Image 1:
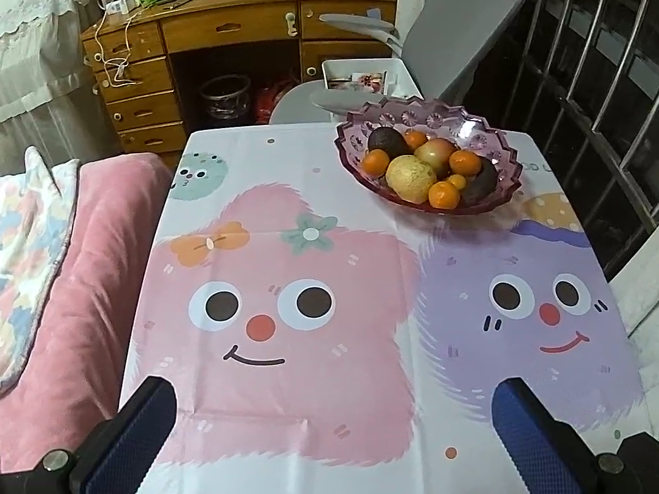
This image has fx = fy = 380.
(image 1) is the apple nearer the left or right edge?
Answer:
Right
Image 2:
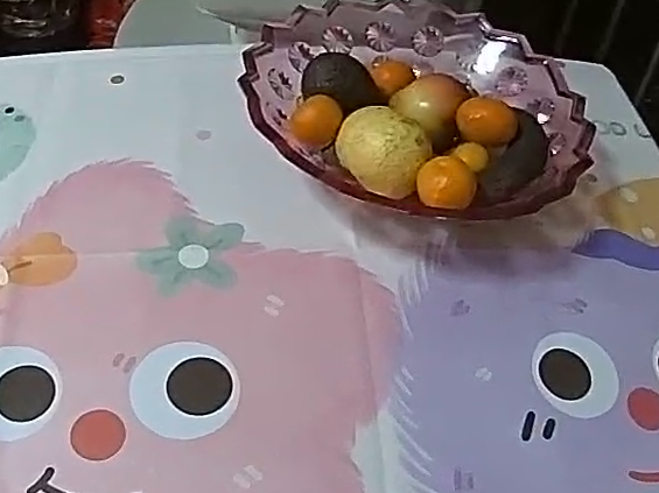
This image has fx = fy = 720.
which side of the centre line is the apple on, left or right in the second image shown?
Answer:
Right
